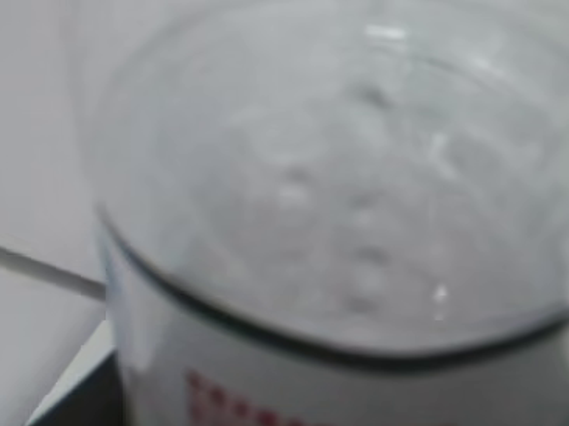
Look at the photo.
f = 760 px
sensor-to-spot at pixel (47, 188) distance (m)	0.321
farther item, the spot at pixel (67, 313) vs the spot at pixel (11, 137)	spot at pixel (67, 313)
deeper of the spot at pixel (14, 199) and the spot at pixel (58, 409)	spot at pixel (14, 199)
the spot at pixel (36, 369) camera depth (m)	0.365
